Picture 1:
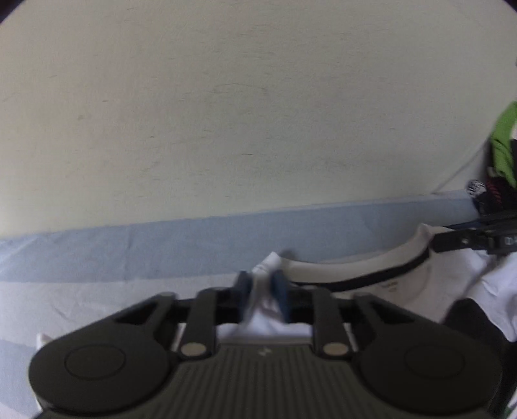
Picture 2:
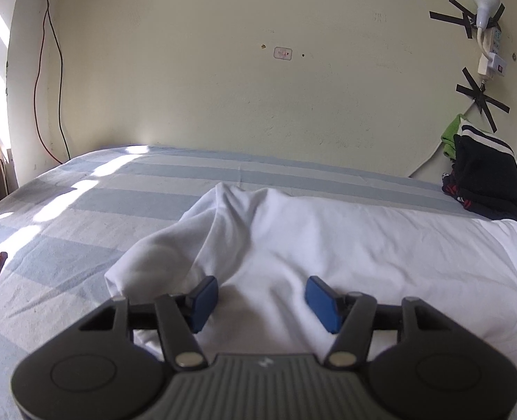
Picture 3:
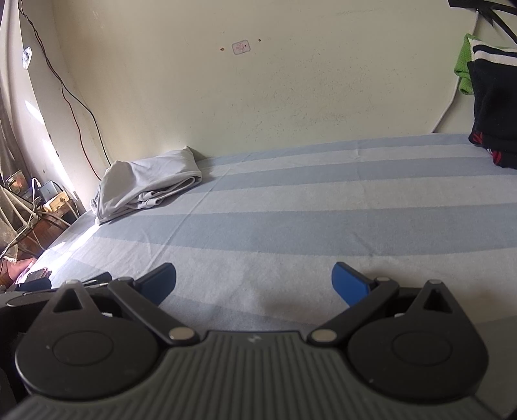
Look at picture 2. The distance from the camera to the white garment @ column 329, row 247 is 183mm.
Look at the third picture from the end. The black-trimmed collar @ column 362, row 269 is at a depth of 160mm.
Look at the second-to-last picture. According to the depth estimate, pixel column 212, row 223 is 189mm from the camera.
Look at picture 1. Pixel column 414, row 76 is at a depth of 127mm.
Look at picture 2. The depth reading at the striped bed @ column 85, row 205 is 260mm.
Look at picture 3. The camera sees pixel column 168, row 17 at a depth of 357mm.
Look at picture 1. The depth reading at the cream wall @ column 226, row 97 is 121mm.
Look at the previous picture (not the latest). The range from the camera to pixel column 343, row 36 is 393mm.
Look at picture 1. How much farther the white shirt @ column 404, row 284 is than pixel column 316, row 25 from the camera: 61mm.
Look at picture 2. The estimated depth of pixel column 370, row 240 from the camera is 188mm.
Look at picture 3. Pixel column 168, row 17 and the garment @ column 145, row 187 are 360mm apart.
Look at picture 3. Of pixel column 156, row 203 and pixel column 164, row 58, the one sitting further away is pixel column 164, row 58.
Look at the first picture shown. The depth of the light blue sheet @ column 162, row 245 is 161mm.
